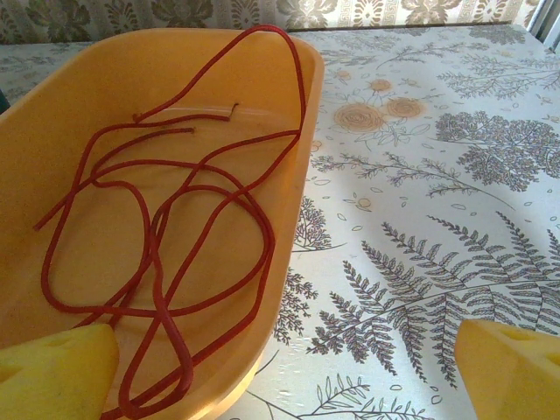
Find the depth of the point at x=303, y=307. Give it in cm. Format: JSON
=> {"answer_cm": 17.4}
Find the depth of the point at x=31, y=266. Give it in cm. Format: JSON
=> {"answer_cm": 18.8}
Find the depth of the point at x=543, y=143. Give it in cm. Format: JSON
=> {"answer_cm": 25.1}
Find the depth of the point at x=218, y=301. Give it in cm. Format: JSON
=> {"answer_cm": 17.4}
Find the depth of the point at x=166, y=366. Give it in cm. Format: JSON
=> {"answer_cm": 15.6}
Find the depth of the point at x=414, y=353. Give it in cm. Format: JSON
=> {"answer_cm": 15.8}
